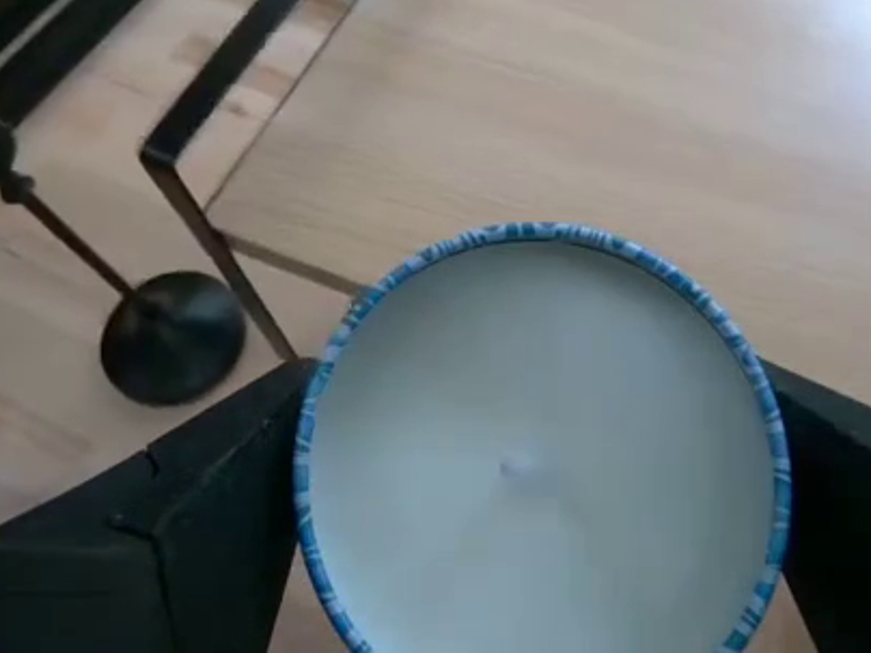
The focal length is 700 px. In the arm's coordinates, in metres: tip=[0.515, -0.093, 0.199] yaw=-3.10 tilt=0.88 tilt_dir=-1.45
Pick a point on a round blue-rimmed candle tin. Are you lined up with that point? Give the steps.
Round blue-rimmed candle tin: pixel (535, 449)
Spot straight below the gripper: (533, 384)
Offset right in the image ≈ -0.001 m
Offset up in the image ≈ -0.014 m
Image right, in the arm's axes = (cos(yaw), sin(yaw)) = (cos(-3.10), sin(-3.10)) = (-0.999, -0.042)
Image up, in the arm's axes = (-sin(yaw), cos(yaw)) = (0.042, -0.999)
Move = offset right × image right + offset up × image up = -0.001 × (-0.999, -0.042) + (-0.014) × (0.042, -0.999) = (0.000, 0.014) m
New position = tip + move = (0.515, -0.093) + (0.000, 0.014) = (0.515, -0.079) m
Distance to move = √(0.000² + 0.014²) = 0.014 m
Lined up (within 0.02 m)? 0.014 < 0.02, so yes
